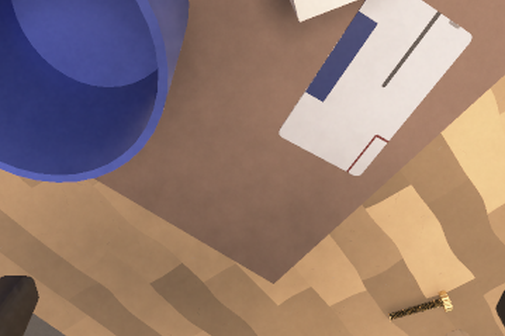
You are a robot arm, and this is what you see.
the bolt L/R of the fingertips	right
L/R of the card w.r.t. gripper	right
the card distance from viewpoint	23.8cm
